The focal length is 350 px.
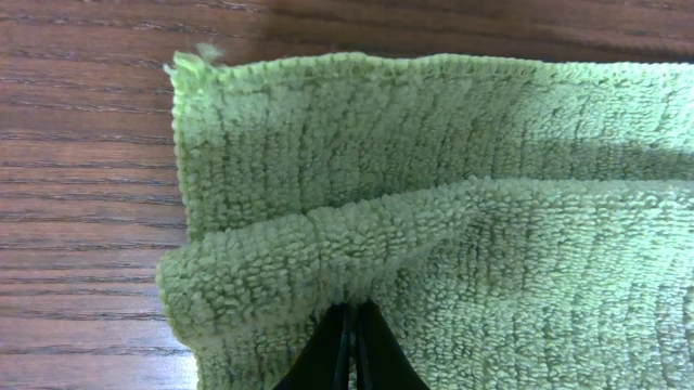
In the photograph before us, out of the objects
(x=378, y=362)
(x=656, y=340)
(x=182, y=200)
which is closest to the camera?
(x=378, y=362)

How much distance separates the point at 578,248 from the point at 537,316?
0.02 metres

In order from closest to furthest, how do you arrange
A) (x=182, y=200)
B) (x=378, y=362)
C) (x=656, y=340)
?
(x=378, y=362) < (x=182, y=200) < (x=656, y=340)

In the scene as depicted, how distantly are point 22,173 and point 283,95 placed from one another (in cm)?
6.7

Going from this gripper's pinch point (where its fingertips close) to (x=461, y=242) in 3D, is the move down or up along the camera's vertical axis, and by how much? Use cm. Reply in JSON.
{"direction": "up", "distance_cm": 2.2}

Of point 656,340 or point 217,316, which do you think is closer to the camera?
point 217,316

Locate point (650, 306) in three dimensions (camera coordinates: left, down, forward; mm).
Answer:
(-89, 33, 103)

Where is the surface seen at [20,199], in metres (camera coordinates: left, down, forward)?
(0.081, 0.001, 0.086)

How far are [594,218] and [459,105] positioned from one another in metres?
0.05

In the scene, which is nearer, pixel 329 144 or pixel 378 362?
pixel 378 362

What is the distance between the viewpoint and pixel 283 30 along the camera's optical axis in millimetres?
85

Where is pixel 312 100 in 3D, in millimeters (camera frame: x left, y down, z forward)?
(8, -22, 81)

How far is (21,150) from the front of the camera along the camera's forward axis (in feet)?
0.28

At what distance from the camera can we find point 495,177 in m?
0.09

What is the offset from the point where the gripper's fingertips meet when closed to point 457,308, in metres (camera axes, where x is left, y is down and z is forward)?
(-0.030, -0.003, 0.000)

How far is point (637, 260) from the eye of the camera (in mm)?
98

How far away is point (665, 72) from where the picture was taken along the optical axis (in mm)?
91

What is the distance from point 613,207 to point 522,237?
0.085 ft

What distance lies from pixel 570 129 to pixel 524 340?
0.06 metres

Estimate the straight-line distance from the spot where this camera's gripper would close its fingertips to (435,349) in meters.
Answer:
0.03

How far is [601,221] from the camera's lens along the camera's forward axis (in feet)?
0.30

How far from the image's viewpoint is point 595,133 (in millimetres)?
92

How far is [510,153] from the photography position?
92 mm

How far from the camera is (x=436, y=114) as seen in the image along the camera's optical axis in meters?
0.09

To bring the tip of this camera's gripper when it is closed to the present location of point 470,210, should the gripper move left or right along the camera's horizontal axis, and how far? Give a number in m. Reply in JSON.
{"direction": "right", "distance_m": 0.031}

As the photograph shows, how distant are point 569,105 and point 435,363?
0.253ft
